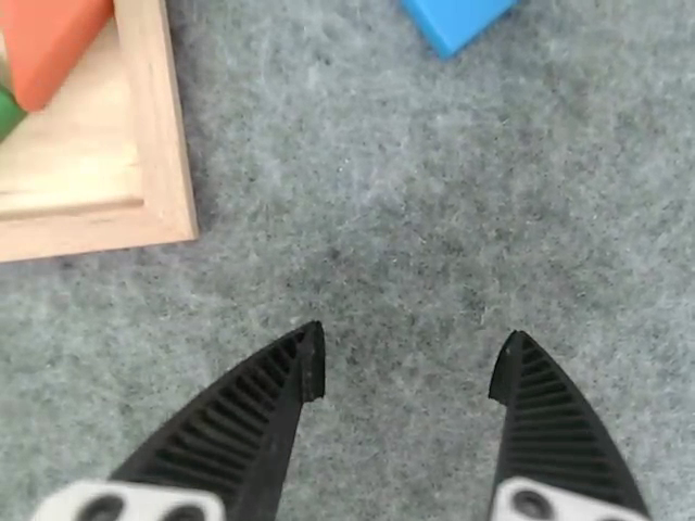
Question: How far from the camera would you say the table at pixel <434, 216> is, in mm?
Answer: approx. 139 millimetres

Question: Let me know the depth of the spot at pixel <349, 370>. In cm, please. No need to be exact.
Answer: approx. 14 centimetres

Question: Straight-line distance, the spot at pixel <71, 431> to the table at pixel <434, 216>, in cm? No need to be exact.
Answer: approx. 11 centimetres

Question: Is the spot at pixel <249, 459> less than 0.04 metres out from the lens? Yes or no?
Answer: no

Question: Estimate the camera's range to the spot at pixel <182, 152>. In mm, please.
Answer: approx. 121 millimetres

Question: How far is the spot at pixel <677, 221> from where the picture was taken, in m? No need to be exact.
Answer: approx. 0.15 metres

